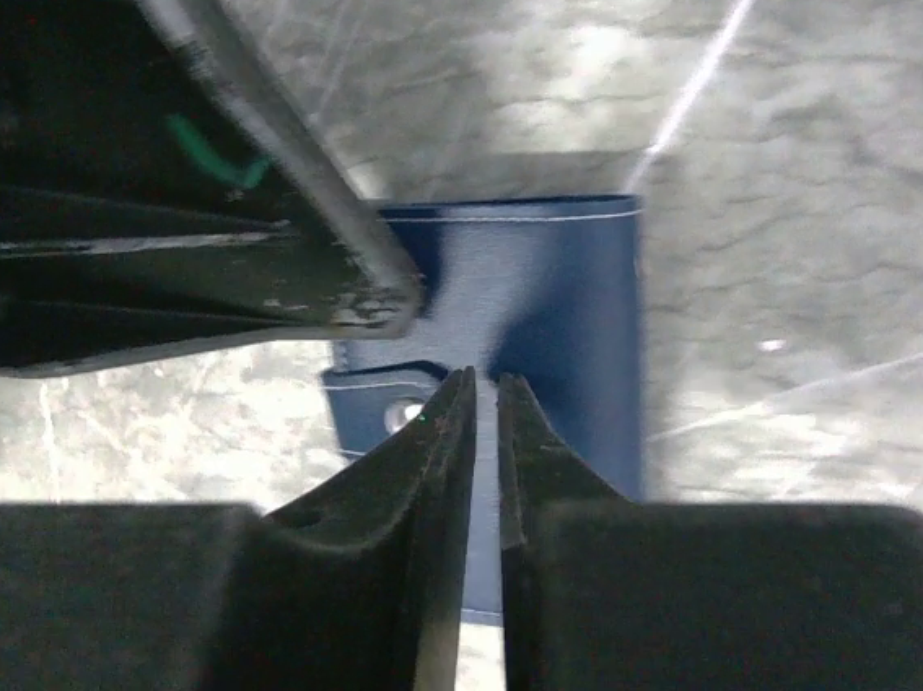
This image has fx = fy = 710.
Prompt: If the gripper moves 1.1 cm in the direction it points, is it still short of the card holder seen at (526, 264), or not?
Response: yes

